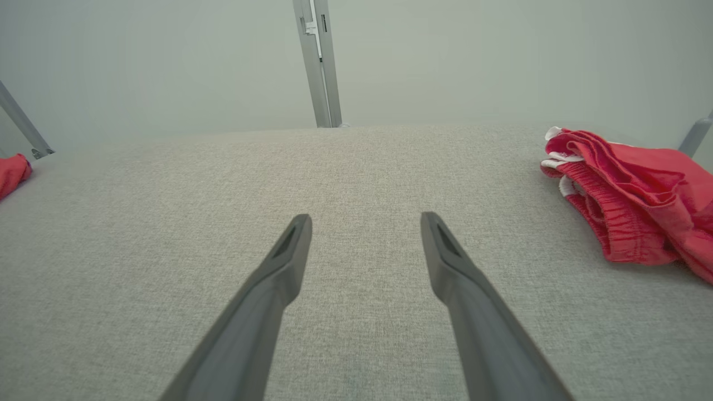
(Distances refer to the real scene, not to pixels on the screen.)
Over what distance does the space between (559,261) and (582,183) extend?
66 mm

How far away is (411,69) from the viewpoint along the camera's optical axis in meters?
0.673

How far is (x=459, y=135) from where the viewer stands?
1.237 ft

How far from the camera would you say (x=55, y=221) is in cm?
29.2

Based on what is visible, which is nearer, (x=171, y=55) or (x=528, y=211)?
(x=528, y=211)

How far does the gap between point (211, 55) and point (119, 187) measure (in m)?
0.507

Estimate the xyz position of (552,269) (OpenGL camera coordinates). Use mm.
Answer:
(142, -51, -194)

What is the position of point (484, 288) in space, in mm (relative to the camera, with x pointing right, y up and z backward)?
(34, -24, -72)

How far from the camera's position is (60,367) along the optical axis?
17.1 cm

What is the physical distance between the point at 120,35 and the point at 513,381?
100.9cm

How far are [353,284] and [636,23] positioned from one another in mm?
838

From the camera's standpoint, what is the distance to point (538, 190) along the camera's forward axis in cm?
26.2

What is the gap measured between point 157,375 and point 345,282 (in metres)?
0.130

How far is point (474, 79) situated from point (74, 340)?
79.7 cm

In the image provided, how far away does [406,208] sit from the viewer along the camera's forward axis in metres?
0.254

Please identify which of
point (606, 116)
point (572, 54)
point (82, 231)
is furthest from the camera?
point (606, 116)

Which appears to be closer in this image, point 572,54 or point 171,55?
point 572,54

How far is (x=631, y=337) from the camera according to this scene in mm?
156

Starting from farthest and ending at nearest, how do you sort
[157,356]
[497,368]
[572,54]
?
[572,54]
[157,356]
[497,368]

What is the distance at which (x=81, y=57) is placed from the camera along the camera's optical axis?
0.718m

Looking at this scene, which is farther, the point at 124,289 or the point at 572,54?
the point at 572,54

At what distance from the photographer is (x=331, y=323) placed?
0.584 feet

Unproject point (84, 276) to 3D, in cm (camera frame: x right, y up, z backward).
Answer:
(-23.2, -6.6, -22.5)
